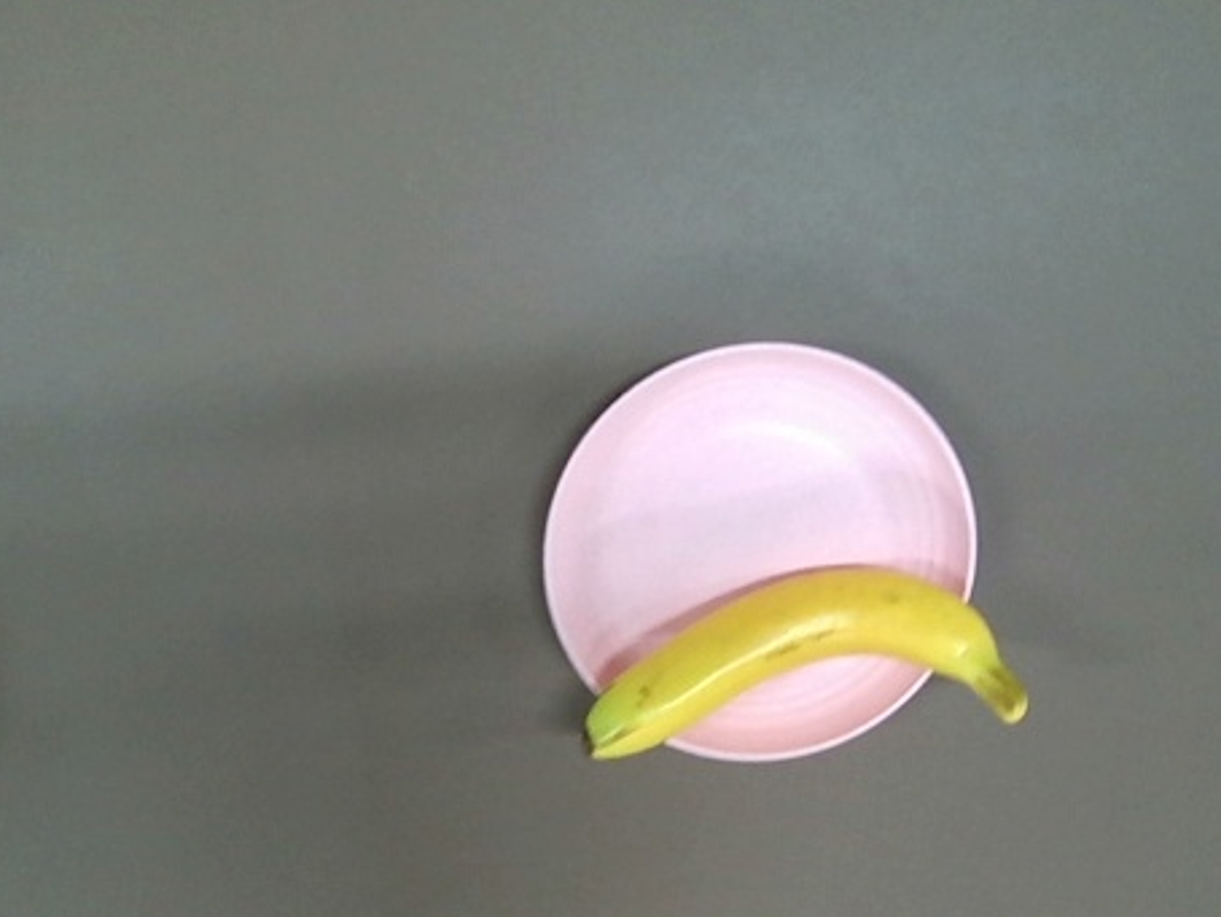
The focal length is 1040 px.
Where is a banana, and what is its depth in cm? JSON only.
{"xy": [800, 649], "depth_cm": 46.6}
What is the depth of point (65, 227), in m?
0.465
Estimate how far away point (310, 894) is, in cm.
56.3
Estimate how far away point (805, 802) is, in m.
0.540
